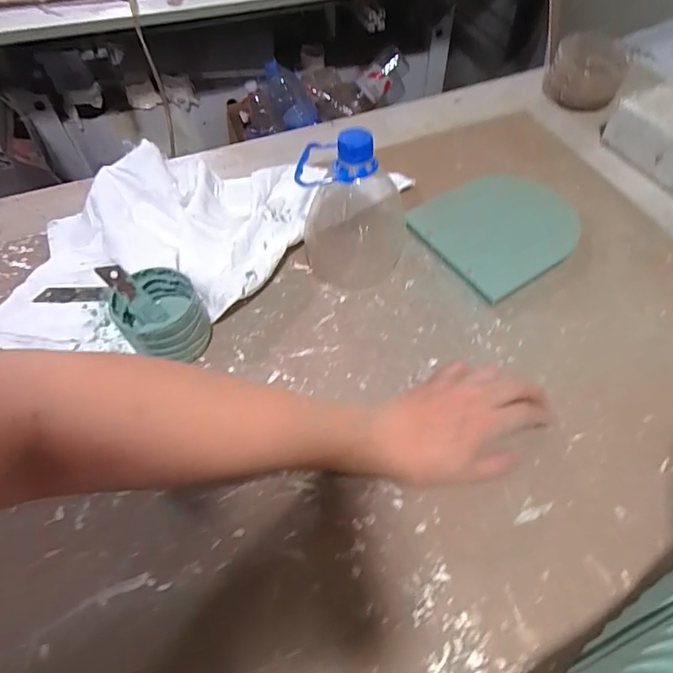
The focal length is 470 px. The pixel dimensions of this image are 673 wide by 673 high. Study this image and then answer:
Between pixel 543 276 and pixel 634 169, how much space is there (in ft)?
0.823

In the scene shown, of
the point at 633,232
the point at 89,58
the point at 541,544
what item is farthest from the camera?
the point at 89,58

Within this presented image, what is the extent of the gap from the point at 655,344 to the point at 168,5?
1.075m

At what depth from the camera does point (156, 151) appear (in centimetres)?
48.3

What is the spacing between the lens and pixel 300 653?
30.5 cm

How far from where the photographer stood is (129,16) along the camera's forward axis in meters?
0.961

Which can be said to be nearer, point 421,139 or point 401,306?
point 401,306

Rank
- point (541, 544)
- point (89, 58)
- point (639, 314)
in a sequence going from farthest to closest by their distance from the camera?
point (89, 58)
point (639, 314)
point (541, 544)

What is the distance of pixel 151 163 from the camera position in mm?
480

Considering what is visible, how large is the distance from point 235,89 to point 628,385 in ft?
4.652

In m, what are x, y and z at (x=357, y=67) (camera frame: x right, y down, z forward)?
(0.070, -0.840, 1.444)

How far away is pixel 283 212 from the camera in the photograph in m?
0.518

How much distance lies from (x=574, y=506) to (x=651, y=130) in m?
0.470

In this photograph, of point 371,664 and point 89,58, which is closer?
point 371,664

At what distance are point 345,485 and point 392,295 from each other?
7.58 inches

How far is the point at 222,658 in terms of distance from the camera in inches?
12.04

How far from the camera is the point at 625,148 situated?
57.9 cm

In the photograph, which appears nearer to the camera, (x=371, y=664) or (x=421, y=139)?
(x=371, y=664)

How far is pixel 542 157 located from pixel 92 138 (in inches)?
52.24

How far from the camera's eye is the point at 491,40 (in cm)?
142.7

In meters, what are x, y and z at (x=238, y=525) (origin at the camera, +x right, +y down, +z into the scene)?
(-0.068, 0.135, 0.350)

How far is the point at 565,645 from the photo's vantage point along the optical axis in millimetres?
297

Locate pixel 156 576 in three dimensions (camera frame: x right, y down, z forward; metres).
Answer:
(-0.119, 0.160, 0.333)
